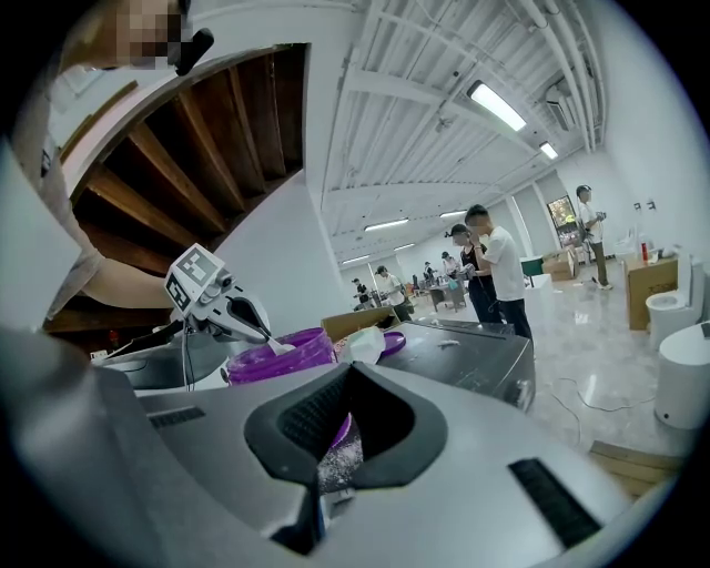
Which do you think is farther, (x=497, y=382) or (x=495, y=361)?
(x=495, y=361)

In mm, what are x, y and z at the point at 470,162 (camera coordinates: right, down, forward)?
(2180, -2248, 2390)

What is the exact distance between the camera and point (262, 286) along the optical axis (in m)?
1.45

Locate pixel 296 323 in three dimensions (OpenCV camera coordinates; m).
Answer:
(-0.561, 0.402, 1.527)

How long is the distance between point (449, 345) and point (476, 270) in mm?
1669

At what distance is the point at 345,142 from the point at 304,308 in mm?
1853

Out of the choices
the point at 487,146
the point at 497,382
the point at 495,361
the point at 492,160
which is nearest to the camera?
the point at 497,382

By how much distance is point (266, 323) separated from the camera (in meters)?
0.28

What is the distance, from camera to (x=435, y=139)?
174.3 cm

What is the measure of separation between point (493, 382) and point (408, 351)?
0.26 metres

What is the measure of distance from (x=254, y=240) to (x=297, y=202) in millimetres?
612

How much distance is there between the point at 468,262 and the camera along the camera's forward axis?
66.97 inches

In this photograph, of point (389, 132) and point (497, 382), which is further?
point (389, 132)

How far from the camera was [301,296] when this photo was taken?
1575 millimetres

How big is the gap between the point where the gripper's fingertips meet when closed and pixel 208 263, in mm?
270

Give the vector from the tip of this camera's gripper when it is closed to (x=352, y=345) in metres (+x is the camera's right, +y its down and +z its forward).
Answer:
(-0.002, 0.119, 0.325)

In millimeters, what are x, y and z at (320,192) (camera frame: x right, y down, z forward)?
(-455, -1147, 1984)

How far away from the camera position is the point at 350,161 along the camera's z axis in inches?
74.01

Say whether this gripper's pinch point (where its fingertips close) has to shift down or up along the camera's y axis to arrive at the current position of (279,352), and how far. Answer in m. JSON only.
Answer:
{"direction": "down", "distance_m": 0.071}

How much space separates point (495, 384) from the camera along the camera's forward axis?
19.2 centimetres

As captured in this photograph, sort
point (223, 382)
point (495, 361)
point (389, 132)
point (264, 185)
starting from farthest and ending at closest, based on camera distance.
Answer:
point (389, 132)
point (264, 185)
point (223, 382)
point (495, 361)

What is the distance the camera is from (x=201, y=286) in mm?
197

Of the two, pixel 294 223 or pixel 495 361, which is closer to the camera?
pixel 495 361

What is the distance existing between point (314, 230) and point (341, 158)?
3.265 feet

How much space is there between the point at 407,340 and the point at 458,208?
516.1 cm

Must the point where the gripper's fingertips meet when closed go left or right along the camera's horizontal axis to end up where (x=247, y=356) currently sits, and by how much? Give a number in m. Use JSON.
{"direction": "left", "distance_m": 0.175}

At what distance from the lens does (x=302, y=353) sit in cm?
19.4
